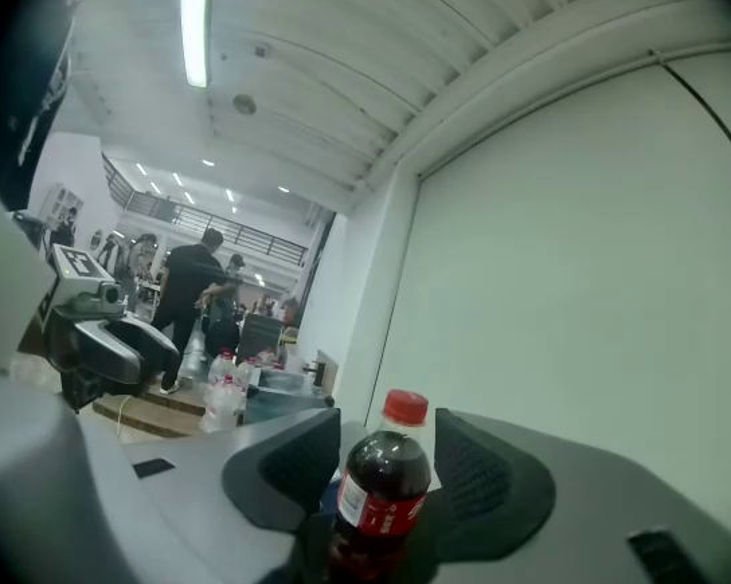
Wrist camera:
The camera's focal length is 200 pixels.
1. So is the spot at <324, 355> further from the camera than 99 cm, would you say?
Yes
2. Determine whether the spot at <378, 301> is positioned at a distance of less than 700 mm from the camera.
No
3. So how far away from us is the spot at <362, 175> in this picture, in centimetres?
217.3 cm
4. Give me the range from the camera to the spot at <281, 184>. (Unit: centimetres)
229.0 cm
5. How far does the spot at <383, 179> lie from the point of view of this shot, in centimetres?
185.8 cm
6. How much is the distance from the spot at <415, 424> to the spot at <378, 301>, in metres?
1.237 m
